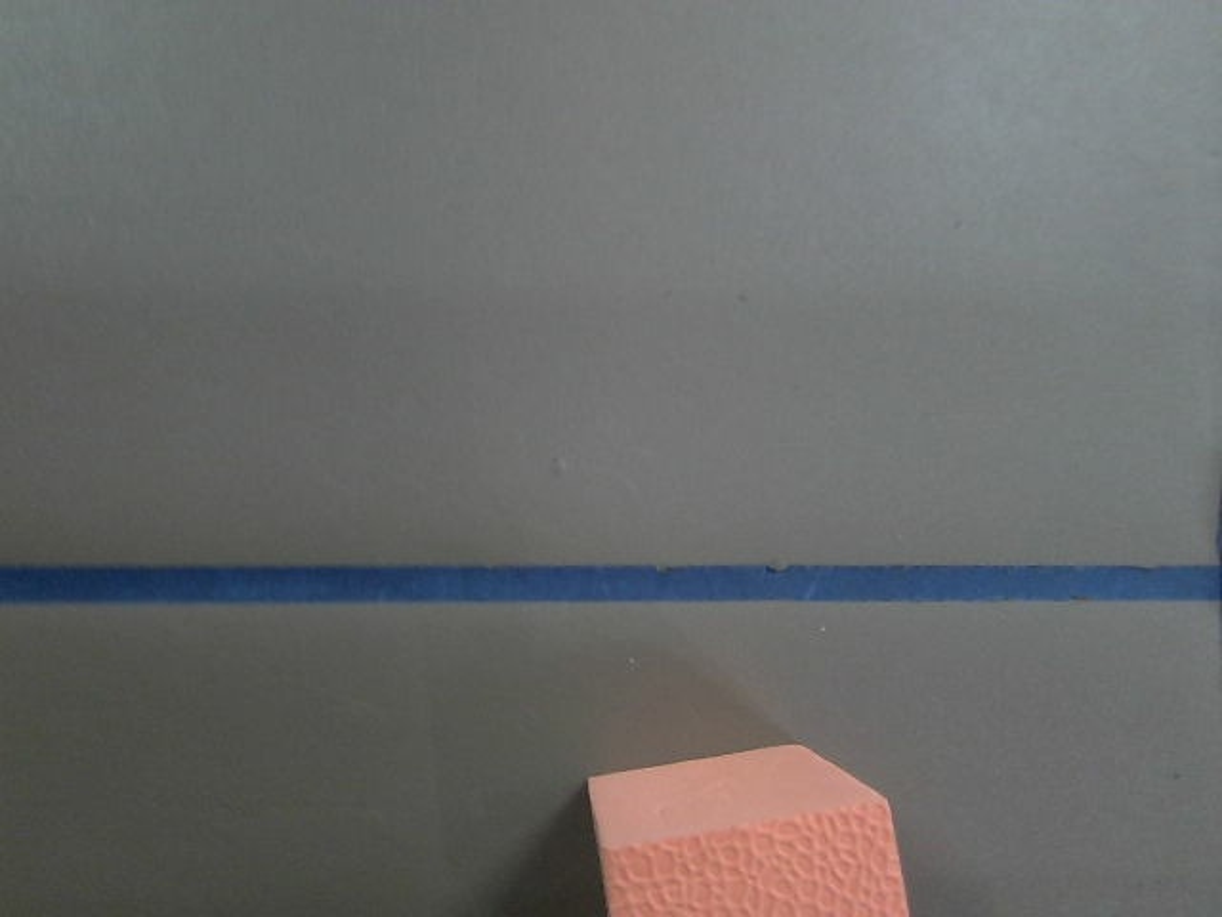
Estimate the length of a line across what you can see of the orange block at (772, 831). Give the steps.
Real span ~ 6.2 cm
Endpoints: (596, 831), (892, 831)
Span in pixels = 892 - 596 = 296 px
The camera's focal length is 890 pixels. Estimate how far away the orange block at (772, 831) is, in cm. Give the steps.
Distance from the camera = focal length * real span / span in pixels = 890 * 6.2 / 296 = 18.6 cm
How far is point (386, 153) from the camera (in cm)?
25.1
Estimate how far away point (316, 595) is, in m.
0.238
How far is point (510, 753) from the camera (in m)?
0.237
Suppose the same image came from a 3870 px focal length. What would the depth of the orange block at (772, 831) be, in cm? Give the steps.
Distance from the camera = focal length * real span / span in pixels = 3870 * 6.2 / 296 = 81.1 cm
